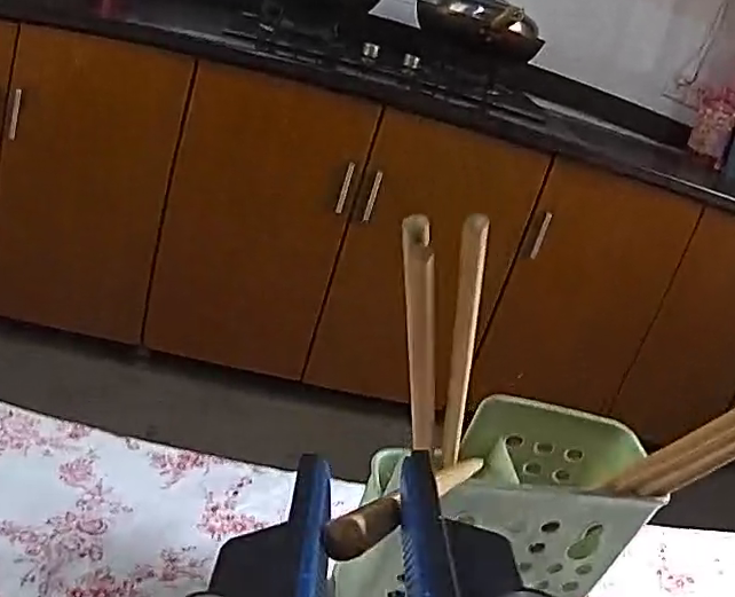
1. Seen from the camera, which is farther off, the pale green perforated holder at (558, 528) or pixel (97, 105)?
pixel (97, 105)
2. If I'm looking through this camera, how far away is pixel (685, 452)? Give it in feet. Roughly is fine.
1ft
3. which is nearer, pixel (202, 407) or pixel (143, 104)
pixel (143, 104)
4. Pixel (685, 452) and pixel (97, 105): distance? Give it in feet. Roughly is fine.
4ft
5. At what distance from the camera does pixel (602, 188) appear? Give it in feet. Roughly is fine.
5ft
